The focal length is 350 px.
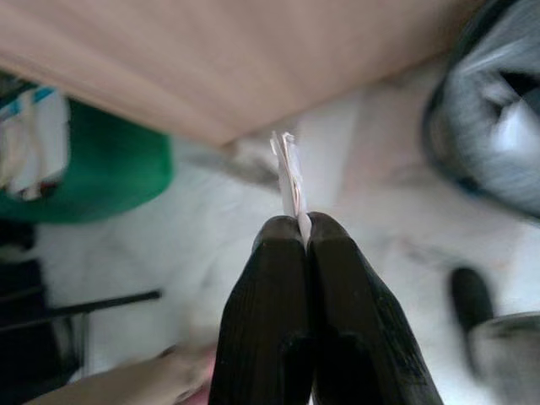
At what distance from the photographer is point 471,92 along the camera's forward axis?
38.2 centimetres

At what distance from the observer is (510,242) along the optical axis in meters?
0.575

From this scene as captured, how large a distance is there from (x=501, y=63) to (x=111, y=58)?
17.28 inches

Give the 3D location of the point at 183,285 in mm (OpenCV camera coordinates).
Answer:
(-216, 197, 825)

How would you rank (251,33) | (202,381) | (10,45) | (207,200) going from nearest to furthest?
(10,45), (251,33), (202,381), (207,200)

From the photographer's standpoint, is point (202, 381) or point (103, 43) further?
point (202, 381)

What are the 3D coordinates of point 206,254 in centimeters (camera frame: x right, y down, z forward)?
(-15.7, 12.0, 80.9)

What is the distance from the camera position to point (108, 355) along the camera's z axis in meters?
0.892

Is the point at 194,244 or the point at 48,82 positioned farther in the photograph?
the point at 194,244

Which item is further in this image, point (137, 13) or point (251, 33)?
point (251, 33)

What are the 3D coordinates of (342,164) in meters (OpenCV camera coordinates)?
(0.142, -0.079, 0.706)

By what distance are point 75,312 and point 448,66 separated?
2.629 ft

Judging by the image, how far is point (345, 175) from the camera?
70.0 centimetres

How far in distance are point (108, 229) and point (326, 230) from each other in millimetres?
969

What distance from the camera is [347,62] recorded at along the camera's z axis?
1.808 feet

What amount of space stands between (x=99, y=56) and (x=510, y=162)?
1.505 feet

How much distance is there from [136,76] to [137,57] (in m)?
0.035

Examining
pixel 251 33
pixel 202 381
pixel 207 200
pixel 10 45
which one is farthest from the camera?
pixel 207 200

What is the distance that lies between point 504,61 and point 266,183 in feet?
1.596

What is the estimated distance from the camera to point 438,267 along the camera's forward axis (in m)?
0.613

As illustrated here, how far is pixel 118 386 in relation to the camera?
1.605 ft

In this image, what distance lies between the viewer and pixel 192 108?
0.541 m

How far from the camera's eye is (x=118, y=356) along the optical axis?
880 millimetres
